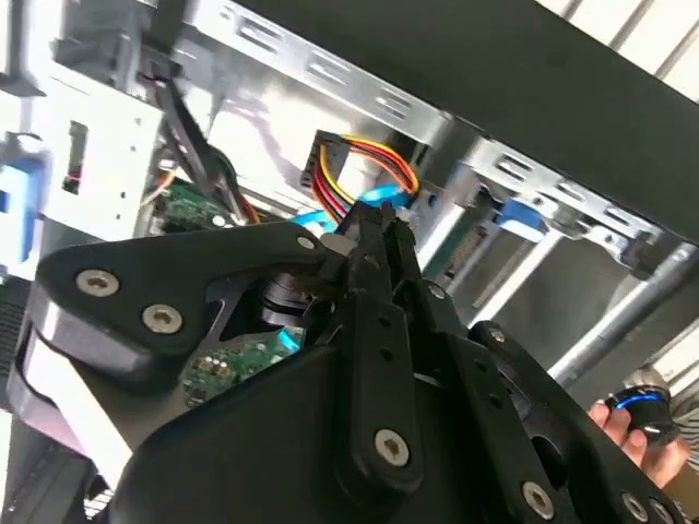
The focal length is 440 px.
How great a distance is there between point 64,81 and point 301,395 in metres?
0.14

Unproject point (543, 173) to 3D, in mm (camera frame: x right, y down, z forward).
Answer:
(66, -29, 146)

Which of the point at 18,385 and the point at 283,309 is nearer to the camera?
the point at 18,385

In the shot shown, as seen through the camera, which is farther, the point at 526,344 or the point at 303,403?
the point at 526,344

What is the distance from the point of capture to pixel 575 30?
120mm

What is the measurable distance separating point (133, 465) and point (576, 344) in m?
0.19

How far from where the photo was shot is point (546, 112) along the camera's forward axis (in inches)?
5.18

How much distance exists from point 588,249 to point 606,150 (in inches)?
4.36

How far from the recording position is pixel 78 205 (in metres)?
0.16

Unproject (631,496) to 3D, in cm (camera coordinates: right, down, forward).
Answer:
(5.4, 4.5, 8.1)

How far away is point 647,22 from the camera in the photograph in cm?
27.5

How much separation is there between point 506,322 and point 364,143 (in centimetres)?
16.2

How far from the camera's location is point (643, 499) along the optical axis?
0.08 m

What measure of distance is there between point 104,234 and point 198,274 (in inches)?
4.30

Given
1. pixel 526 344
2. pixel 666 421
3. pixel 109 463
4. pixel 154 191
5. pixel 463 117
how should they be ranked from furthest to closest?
pixel 666 421 > pixel 154 191 > pixel 526 344 > pixel 463 117 > pixel 109 463

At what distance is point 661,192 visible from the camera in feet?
0.47

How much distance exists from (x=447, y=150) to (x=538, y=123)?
0.094 ft

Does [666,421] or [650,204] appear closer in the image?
[650,204]

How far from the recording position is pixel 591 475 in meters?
0.09

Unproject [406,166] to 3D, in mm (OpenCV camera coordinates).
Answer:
(29, -46, 213)

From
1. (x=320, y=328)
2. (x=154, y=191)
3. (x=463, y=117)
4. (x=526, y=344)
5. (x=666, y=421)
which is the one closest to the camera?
(x=320, y=328)

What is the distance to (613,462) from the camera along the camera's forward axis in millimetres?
88

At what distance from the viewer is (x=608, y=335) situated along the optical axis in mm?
184
